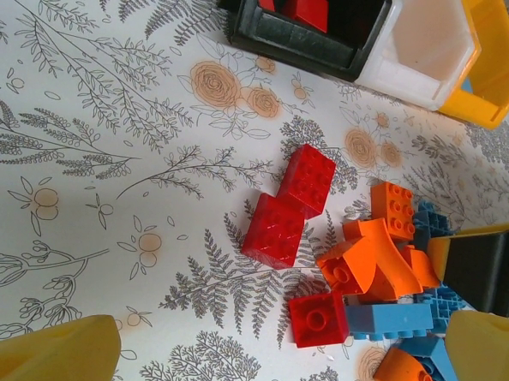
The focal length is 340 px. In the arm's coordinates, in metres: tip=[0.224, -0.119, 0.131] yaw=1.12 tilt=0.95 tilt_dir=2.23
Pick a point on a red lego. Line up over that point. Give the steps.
Red lego: pixel (305, 186)
Where the gripper would land: (171, 330)
Gap right in the image ~ 0.080 m
Gap up in the image ~ 0.098 m
Image right, in the arm's axes = (cos(yaw), sin(yaw)) = (cos(1.12), sin(1.12)) = (0.436, 0.900)
Image up, in the arm's axes = (-sin(yaw), cos(yaw)) = (-0.900, 0.436)
Move = gap right * image right + gap up * image up = 0.080 * (0.436, 0.900) + 0.098 * (-0.900, 0.436) = (-0.053, 0.115) m
New position = tip + move = (0.224, -0.119) + (-0.053, 0.115) = (0.171, -0.004) m
Distance to move = sqrt((-0.053)**2 + 0.115**2) = 0.127 m
Lined up to begin with (within 0.02 m)? 0.127 >= 0.02, so no
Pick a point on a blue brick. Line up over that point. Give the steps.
Blue brick: pixel (378, 321)
Where the gripper would land: (171, 330)
Gap right in the image ~ 0.132 m
Gap up in the image ~ 0.004 m
Image right, in the arm's axes = (cos(yaw), sin(yaw)) = (cos(1.12), sin(1.12)) = (0.436, 0.900)
Image up, in the arm's axes = (-sin(yaw), cos(yaw)) = (-0.900, 0.436)
Move = gap right * image right + gap up * image up = 0.132 * (0.436, 0.900) + 0.004 * (-0.900, 0.436) = (0.054, 0.121) m
New position = tip + move = (0.224, -0.119) + (0.054, 0.121) = (0.278, 0.002) m
Distance to move = sqrt(0.054**2 + 0.121**2) = 0.133 m
Lined up to begin with (within 0.02 m)? 0.133 >= 0.02, so no
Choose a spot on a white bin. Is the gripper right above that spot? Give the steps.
White bin: pixel (423, 49)
Where the gripper would land: (171, 330)
Gap right in the image ~ 0.225 m
Gap up in the image ~ 0.280 m
Image right, in the arm's axes = (cos(yaw), sin(yaw)) = (cos(1.12), sin(1.12)) = (0.436, 0.900)
Image up, in the arm's axes = (-sin(yaw), cos(yaw)) = (-0.900, 0.436)
Move = gap right * image right + gap up * image up = 0.225 * (0.436, 0.900) + 0.280 * (-0.900, 0.436) = (-0.154, 0.325) m
New position = tip + move = (0.224, -0.119) + (-0.154, 0.325) = (0.070, 0.206) m
Distance to move = sqrt((-0.154)**2 + 0.325**2) = 0.360 m
Lined up (within 0.02 m)? 0.360 >= 0.02, so no
